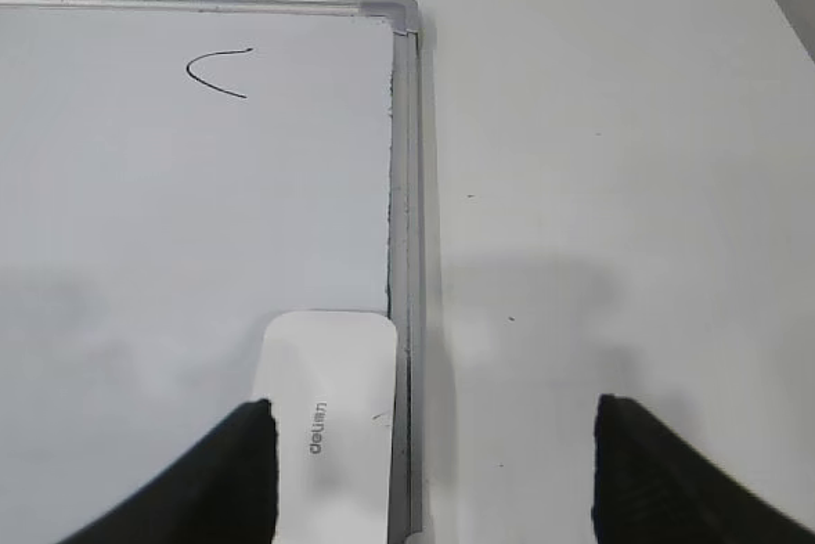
(1) What is the two-direction offset between the gripper axis and the white eraser? Roughly is fine.
Solution: left by 39 millimetres, then down by 102 millimetres
(2) How far to go forward till I'm level with the white eraser? Roughly is fine.
Solution: 134 millimetres
